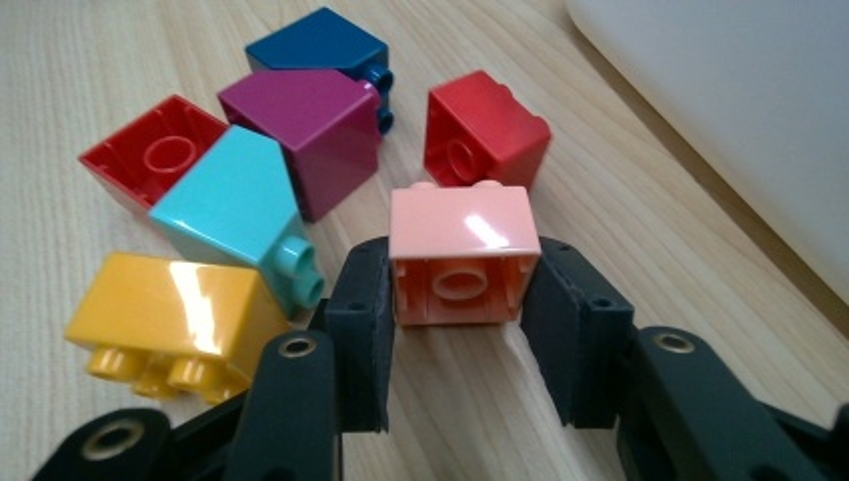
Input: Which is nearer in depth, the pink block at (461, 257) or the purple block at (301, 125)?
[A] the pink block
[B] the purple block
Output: A
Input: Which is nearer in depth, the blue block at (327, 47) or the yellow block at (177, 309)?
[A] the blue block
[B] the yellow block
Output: B
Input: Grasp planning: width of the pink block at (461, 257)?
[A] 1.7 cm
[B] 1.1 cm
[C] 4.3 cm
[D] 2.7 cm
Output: D
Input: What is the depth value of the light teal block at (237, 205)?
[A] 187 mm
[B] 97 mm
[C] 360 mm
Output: B
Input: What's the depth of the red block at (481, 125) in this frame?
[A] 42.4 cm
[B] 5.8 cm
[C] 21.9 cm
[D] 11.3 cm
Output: D
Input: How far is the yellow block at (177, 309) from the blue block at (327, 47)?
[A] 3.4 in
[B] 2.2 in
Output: A
